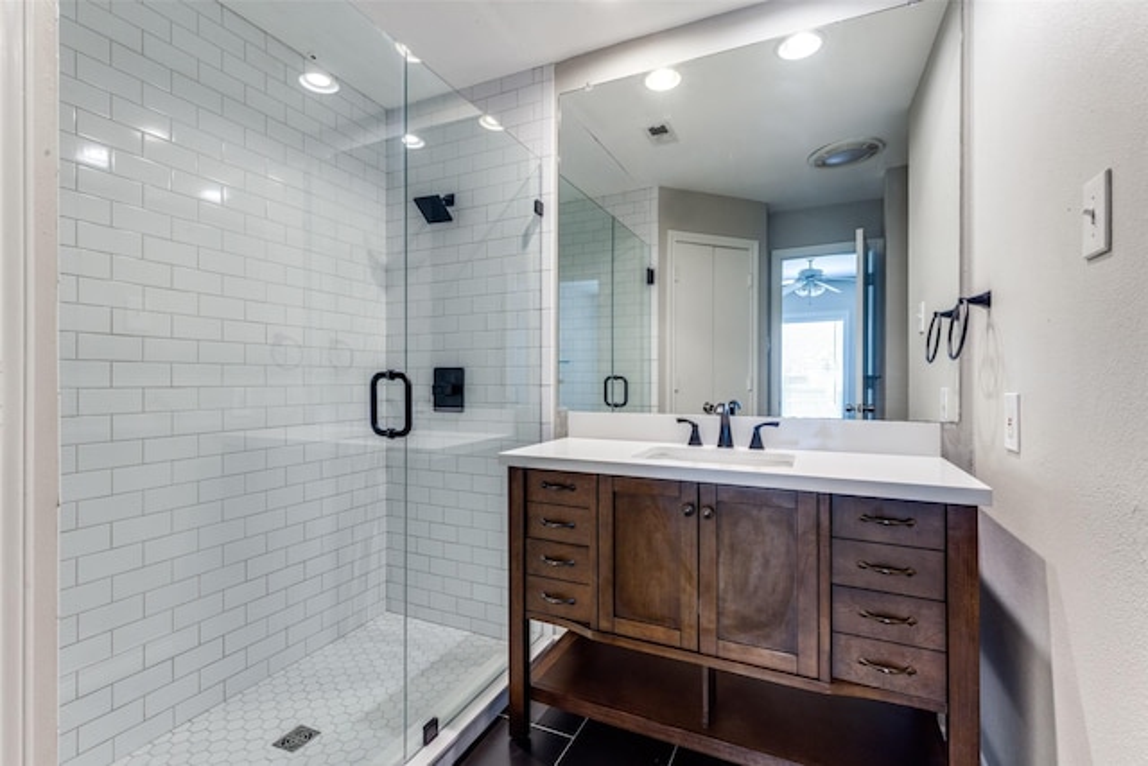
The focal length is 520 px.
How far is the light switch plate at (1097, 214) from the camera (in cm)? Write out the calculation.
Opposite edges: (1096, 174), (1096, 258)
Actual size ≈ 13.6 cm
Size in the image = 258 − 174 = 84 px
Depth = focal length × actual size / size in the image = 520 × 13.6 / 84 = 84.2 cm
